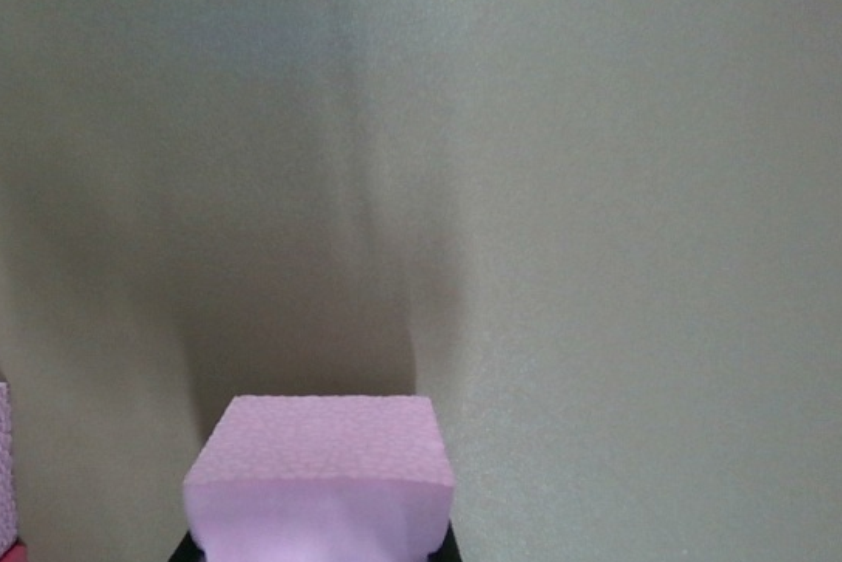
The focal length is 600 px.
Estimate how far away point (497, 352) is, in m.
0.19
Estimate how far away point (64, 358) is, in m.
0.20
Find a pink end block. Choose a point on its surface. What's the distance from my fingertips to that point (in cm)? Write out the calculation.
Where the fingertips would meet: at (324, 558), depth ~ 16.4 cm
Pink end block: at (318, 496), depth ~ 13.1 cm
Forward = object depth - fingertip depth = 13.1 - 16.4 = -3.3 cm
Right of the fingertips ~ 0.1 cm
Down from the fingertips ~ -2.6 cm
Total distance = sqrt(forward**2 + right**2 + down**2) = sqrt((-3.3)**2 + 0.1**2 + (-2.6)**2) = 4.2 cm
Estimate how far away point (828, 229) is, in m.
0.18
